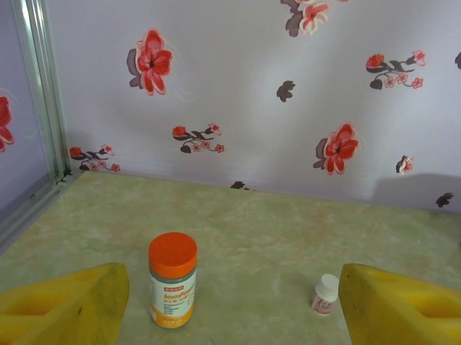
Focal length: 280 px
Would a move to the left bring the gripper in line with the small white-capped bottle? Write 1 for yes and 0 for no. 0
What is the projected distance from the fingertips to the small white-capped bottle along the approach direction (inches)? About 6.7 inches, forward only.
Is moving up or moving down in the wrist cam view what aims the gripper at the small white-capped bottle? Needs to go down.
